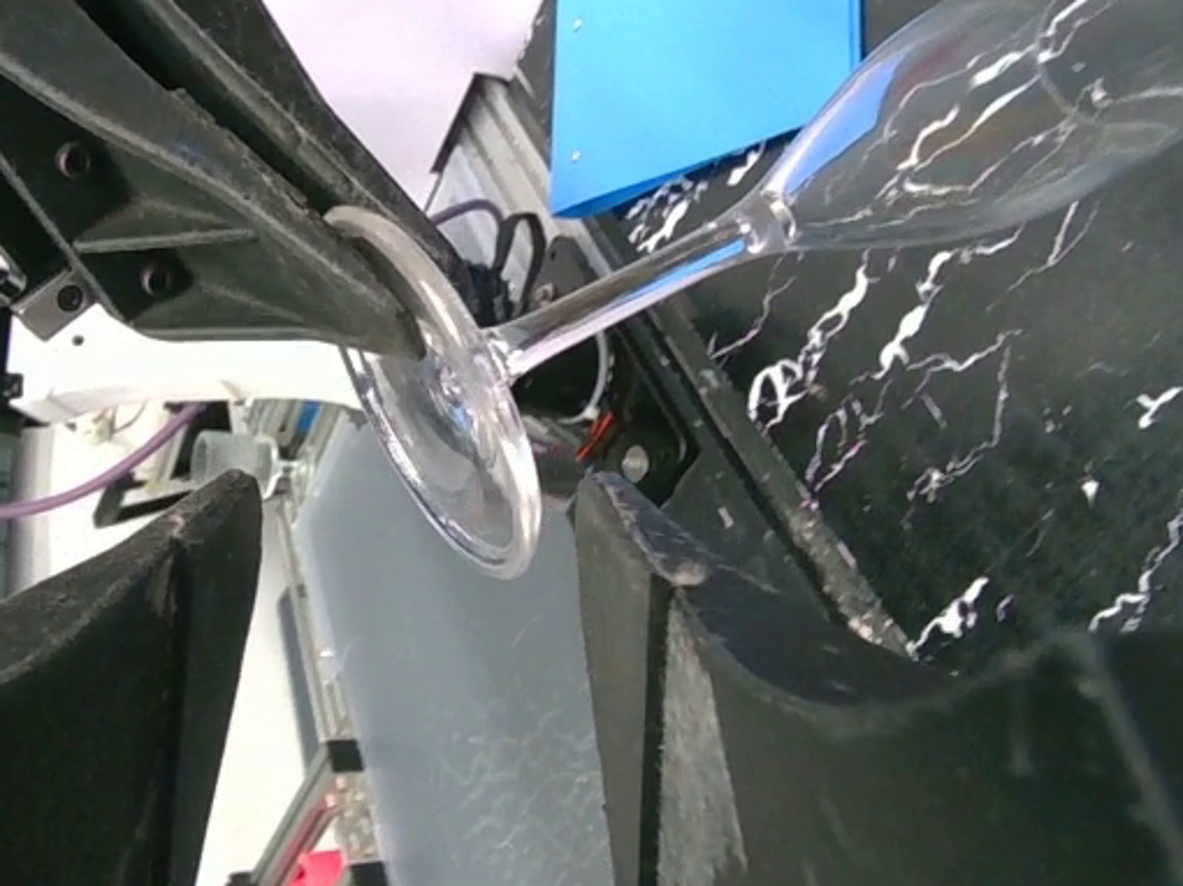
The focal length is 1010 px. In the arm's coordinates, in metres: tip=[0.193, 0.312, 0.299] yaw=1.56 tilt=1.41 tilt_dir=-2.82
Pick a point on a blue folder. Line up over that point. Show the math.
Blue folder: at (706, 40)
Spot straight below the gripper: (509, 498)
Error right in the picture ~ -0.202 m, after correcting for the viewing angle (in raw pixels, the point is right of the landing spot)
Error up in the picture ~ 0.306 m
Picture right, in the arm's axes = (cos(yaw), sin(yaw)) = (cos(1.56), sin(1.56)) = (0.011, 1.000)
Picture up, in the arm's axes = (-sin(yaw), cos(yaw)) = (-1.000, 0.011)
Move = error right * picture right + error up * picture up = -0.202 * (0.011, 1.000) + 0.306 * (-1.000, 0.011) = (-0.308, -0.199) m
Goal = tip + move = (0.193, 0.312) + (-0.308, -0.199) = (-0.115, 0.113) m
Distance to move = sqrt((-0.308)**2 + (-0.199)**2) = 0.367 m
Lined up already (within 0.02 m)? 0.367 >= 0.02, so no
